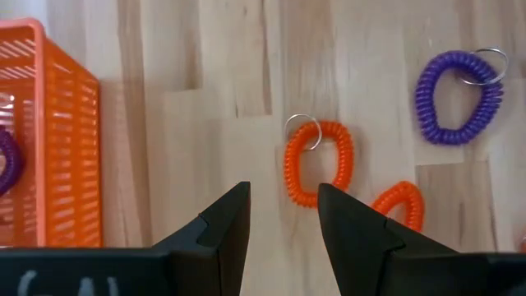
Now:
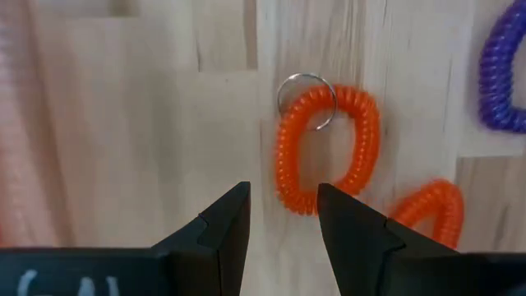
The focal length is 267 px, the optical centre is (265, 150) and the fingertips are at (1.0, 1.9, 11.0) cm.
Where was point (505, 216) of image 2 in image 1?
[463, 211]
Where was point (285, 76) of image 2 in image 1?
[289, 116]
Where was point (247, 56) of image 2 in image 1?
[265, 107]
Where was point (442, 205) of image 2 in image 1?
[407, 198]
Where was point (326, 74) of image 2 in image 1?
[315, 114]
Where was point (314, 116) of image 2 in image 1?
[308, 140]
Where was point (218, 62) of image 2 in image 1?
[247, 111]
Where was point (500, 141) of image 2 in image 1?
[445, 153]
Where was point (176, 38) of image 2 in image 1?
[223, 99]
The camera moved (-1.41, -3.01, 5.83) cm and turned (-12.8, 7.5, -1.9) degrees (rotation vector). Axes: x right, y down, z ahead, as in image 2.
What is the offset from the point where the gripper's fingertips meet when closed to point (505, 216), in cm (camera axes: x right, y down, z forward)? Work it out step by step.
In image 1: (463, 211)
Lens distortion: small
Corrected for the turn = (463, 211) rotated by (12.8, -7.5, 1.9) degrees = (408, 153)
Parallax in x = 408 - 505 = -97 px
Pixels from centre = 408 - 265 = 143 px
Depth = (focal length * move right - pixels from centre * move ahead) / parallax = (267 * (-1.41) - 143 * 5.83) / (-97) = (-376.47 - 833.69) / (-97) = -1210.16 / (-97) = 12.5 cm
Right of the camera ≈ 11.4 cm
Down from the camera ≈ 3.1 cm
Offset = (right, down, depth) - fingertips = (11.4, 3.1, 12.5) - (1.0, 1.9, 11.0) = (10.4, 1.2, 1.5) cm
Between the fingers? no
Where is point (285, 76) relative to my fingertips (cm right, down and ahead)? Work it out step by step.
In image 1: (289, 116)
Lens distortion: small
Corrected for the turn = (289, 116) rotated by (12.8, -7.5, 1.9) degrees = (256, 53)
Parallax in x = 256 - 285 = -29 px
Pixels from centre = 256 - 265 = -9 px
Depth = (focal length * move right - pixels from centre * move ahead) / parallax = (267 * (-1.41) - (-9) * 5.83) / (-29) = (-376.47 - (-52.47)) / (-29) = -324 / (-29) = 11.2 cm
Right of the camera = (x - centre x) * depth / focal length = (285 - 265) * 11.2 / 267 = 0.8 cm
Down from the camera = (y - centre y) * depth / focal length = (76 - 150) * 11.2 / 267 = -3.1 cm
Offset = (right, down, depth) - fingertips = (0.8, -3.1, 11.2) - (1.0, 1.9, 11.0) = (-0.2, -5.0, 0.2) cm
Between the fingers? no
